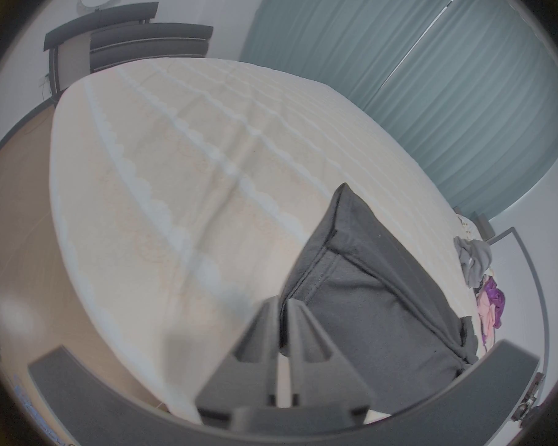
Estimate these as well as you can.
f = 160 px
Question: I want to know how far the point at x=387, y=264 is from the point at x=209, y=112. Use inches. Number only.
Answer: 11.7

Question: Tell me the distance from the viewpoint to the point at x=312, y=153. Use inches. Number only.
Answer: 8.7

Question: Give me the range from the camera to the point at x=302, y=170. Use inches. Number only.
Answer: 7.4

